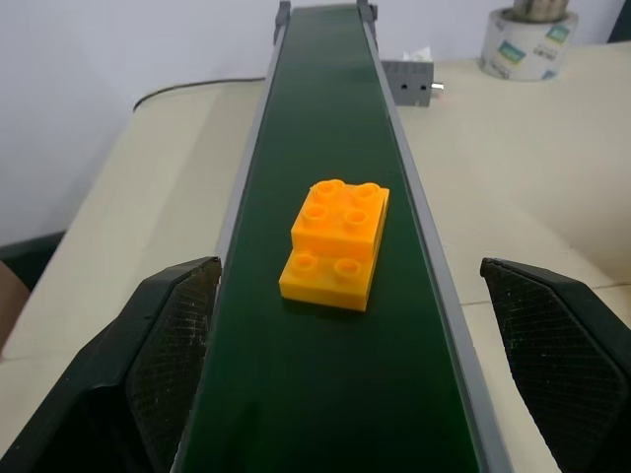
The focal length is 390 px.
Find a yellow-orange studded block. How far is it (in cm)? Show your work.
Pixel: (334, 243)
Endpoints: (320, 303), (347, 184)
Size in pixels = sqrt((347 - 320)^2 + (303 - 184)^2) = 122 px
True size: about 4.4 cm
Depth = focal length * true size / size in pixels = 390 * 4.4 / 122 = 14.1 cm
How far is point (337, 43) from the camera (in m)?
0.356
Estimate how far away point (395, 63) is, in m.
0.418
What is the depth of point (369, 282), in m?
0.130
